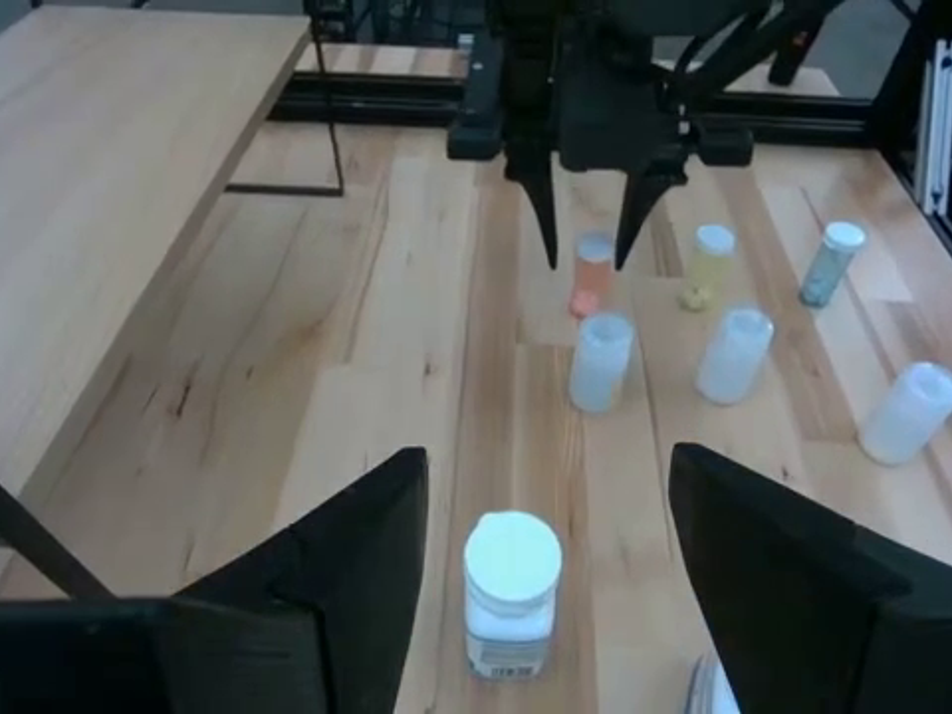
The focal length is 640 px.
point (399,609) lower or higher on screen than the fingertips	lower
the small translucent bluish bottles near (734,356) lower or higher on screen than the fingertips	higher
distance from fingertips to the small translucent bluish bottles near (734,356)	313 mm
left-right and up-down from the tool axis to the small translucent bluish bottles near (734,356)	137 mm to the right; 73 mm down
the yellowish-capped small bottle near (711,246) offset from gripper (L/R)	139 mm to the right
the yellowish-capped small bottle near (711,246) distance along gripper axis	343 mm
